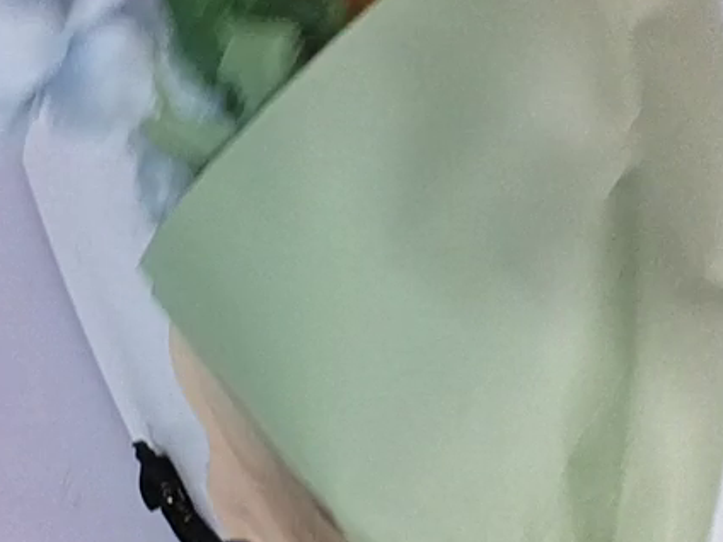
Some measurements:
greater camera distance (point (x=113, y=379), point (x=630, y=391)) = point (x=113, y=379)
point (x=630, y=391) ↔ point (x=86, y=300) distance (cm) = 66.1
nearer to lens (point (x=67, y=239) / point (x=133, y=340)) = point (x=133, y=340)
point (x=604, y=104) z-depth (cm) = 12.5
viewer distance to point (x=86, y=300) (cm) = 66.5
